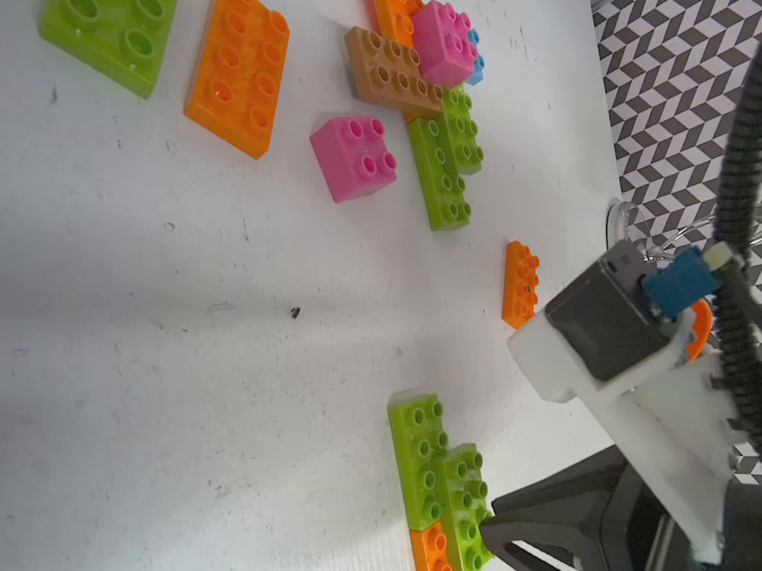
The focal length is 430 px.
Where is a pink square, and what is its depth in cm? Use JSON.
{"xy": [357, 161], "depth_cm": 20.7}
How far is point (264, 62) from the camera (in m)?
0.186
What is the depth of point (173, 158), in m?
0.165
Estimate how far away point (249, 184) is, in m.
0.188
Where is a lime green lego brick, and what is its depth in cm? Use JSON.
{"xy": [110, 9], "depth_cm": 14.8}
